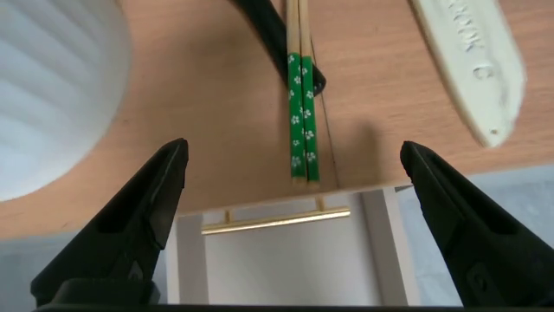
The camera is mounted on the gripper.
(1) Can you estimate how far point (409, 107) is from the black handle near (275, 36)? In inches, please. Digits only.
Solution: 3.8
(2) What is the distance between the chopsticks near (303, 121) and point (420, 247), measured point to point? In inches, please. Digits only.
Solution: 34.0
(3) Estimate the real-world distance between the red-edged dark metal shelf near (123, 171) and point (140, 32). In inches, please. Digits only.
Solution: Red-edged dark metal shelf not visible.
